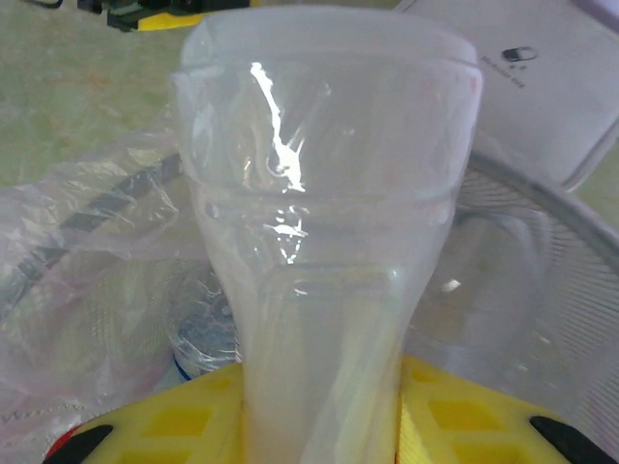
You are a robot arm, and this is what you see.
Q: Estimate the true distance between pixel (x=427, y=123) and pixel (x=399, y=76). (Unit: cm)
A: 1.0
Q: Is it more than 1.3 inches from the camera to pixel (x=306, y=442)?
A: yes
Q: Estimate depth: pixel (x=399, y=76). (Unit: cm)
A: 6.6
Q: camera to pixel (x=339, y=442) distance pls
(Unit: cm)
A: 6.5
